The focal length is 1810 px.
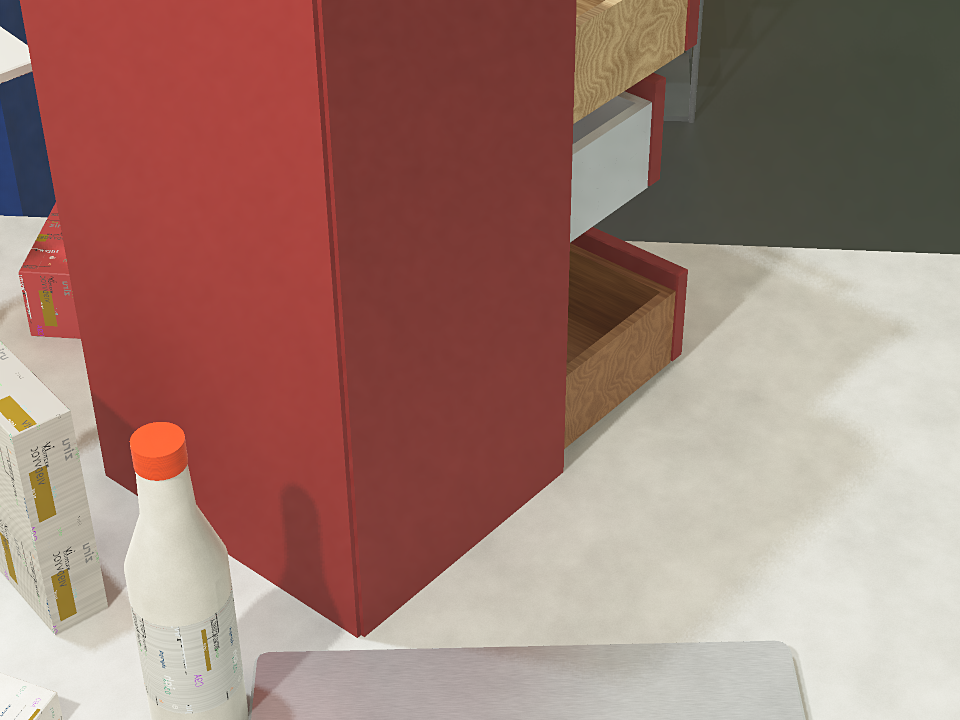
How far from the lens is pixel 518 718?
1.118 meters

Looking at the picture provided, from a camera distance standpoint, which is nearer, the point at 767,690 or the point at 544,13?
the point at 544,13

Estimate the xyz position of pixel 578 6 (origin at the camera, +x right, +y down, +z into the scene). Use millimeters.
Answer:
(69, -247, 1263)

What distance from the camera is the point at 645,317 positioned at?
1.343 meters

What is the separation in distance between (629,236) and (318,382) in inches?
64.62

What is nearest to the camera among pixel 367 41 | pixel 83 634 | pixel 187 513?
pixel 367 41

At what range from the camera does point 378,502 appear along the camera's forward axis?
1.136m

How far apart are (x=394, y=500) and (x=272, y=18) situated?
0.347 metres

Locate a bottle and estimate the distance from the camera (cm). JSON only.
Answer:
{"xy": [180, 590], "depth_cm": 102.6}

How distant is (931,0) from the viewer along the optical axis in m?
3.255

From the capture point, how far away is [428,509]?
3.895 feet

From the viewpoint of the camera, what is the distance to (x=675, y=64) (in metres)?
3.058

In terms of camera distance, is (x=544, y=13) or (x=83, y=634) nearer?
(x=544, y=13)

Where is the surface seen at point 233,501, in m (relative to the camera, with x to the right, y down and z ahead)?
(-0.165, 0.095, 1.209)

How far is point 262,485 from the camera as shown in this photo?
3.849 ft

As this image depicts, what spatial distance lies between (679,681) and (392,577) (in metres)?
0.198

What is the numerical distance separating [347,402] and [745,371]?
0.444m

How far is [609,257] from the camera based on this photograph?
1.394 m
